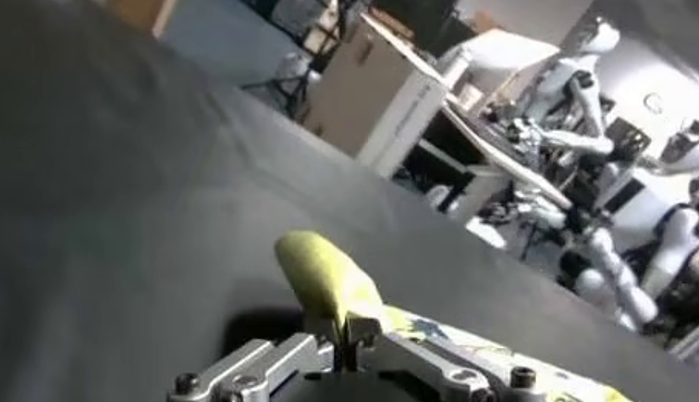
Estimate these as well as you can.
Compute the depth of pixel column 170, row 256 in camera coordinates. It's about 11.6in away.
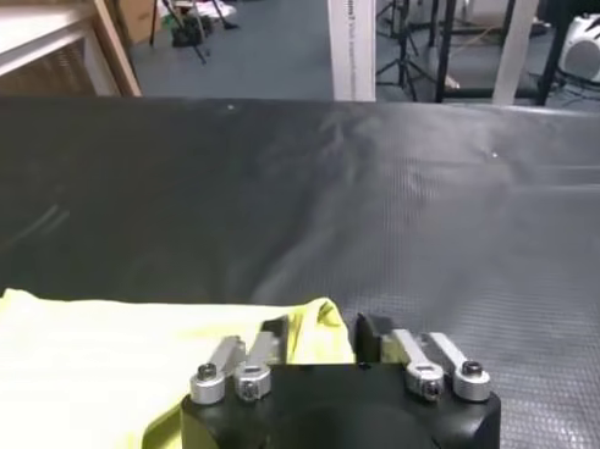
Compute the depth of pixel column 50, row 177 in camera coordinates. It's about 15.3in away.
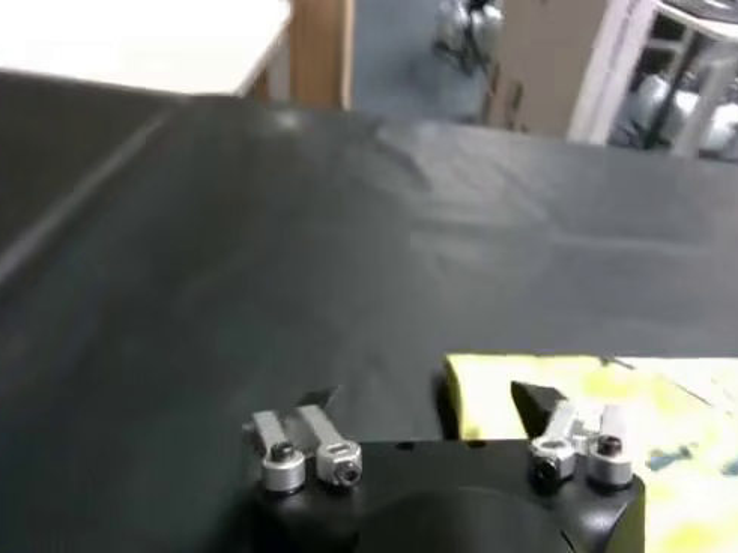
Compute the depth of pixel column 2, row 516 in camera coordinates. It's about 7.9in away.
